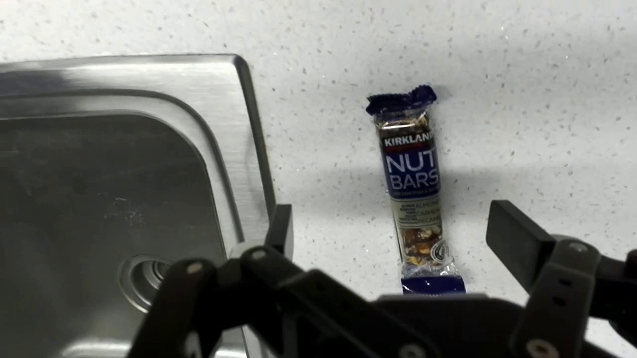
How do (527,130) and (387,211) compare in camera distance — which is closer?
(527,130)

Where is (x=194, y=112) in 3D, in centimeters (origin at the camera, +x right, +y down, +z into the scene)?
(-8.5, -4.5, 24.4)

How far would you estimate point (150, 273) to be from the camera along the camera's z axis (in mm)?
509

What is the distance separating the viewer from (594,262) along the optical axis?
0.354 feet

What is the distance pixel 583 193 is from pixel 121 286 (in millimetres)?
549

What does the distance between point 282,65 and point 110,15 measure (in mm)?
110

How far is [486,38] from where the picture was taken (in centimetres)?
21.2

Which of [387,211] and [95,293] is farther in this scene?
[95,293]

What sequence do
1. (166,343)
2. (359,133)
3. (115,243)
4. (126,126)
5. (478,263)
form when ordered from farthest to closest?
(115,243), (126,126), (478,263), (359,133), (166,343)

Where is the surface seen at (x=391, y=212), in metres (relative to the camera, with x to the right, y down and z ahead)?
(0.051, 0.024, 0.265)

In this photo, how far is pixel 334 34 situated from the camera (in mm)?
218

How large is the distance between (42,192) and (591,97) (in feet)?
1.853

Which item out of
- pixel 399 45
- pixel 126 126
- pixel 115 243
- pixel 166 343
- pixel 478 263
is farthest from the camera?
pixel 115 243

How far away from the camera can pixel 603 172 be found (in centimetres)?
23.6

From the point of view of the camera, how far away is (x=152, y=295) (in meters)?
0.523

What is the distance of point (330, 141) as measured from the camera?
24.7 centimetres

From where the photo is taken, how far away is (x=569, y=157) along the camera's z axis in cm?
23.4

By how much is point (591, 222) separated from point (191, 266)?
0.265 metres

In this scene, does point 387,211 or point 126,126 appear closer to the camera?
point 387,211

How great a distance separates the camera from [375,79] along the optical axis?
0.746 feet

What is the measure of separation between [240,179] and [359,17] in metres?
0.133

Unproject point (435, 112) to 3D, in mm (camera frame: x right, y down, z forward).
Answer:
(73, -43, 232)

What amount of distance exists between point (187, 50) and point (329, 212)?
0.476ft
